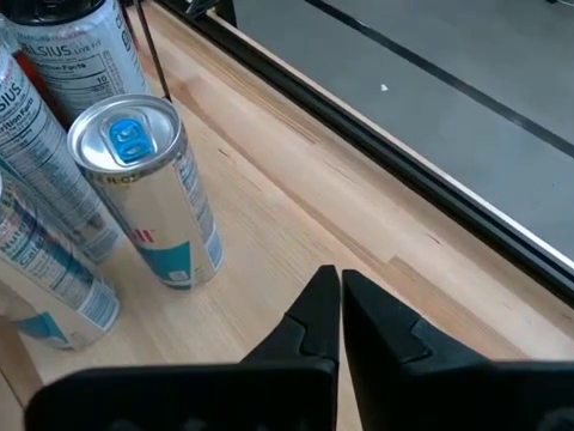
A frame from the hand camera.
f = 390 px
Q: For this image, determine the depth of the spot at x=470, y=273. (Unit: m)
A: 0.333
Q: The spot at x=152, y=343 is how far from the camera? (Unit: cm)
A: 26.4
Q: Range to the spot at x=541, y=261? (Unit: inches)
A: 12.8
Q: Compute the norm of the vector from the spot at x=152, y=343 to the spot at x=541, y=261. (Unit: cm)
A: 32.3
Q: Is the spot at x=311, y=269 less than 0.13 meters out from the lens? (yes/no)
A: No.
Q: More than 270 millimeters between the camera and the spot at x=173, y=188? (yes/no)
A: No.
